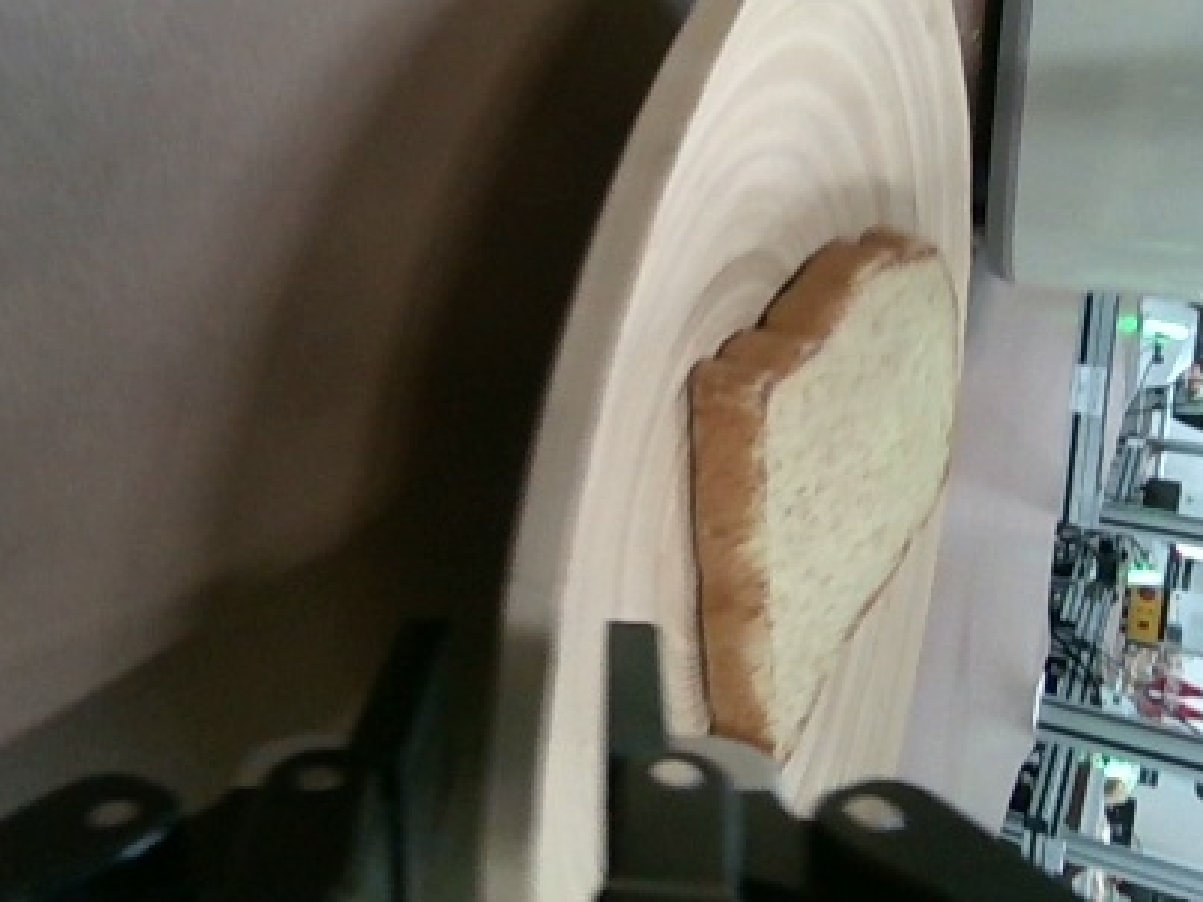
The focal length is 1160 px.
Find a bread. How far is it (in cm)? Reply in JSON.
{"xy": [825, 404], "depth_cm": 28.5}
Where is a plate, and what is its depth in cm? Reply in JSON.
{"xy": [807, 112], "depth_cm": 28.0}
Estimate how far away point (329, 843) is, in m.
0.10
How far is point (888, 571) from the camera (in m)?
0.36
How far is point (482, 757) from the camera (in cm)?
18.6
